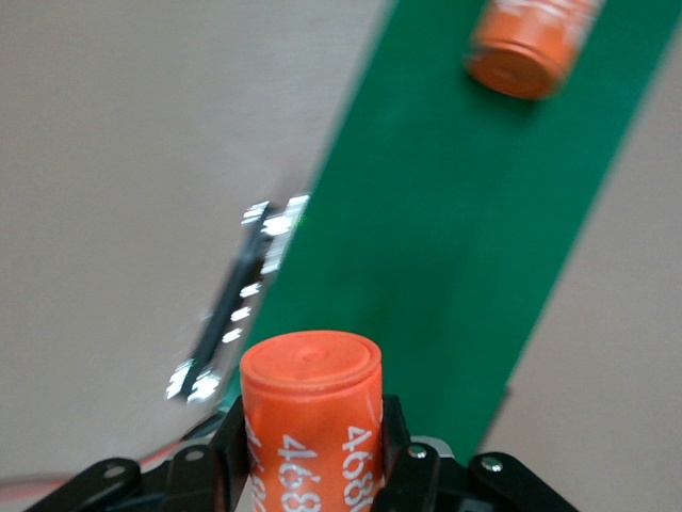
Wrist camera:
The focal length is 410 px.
> If I'm looking through this camera, how far away is the belt @ 448,236 (metres)? Return JSON.
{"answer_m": 0.224}
> Checking: how far is the orange labelled cylinder @ 311,410 from my camera right now (metres)? Return JSON.
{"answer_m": 0.115}
> How far back from the lens is the surface at 114,208 (metres)? Return JSON.
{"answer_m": 0.285}
> how far between the belt @ 448,236 and the surface at 512,106
I need it in metres. Return JSON.
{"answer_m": 0.076}
> Say how far the surface at 319,382 is from the orange labelled cylinder @ 311,410. I need it in metres. Return JSON.
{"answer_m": 0.008}
> From where this photo was taken, how far away is the surface at 250,208 (metres)? Return JSON.
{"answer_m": 0.290}
> Tell me the distance from the viewpoint to the surface at 319,382. I need it in metres. Return JSON.
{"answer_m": 0.117}
> Quick one: depth of the surface at 398,25 (metres)? Return JSON.
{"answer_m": 0.210}
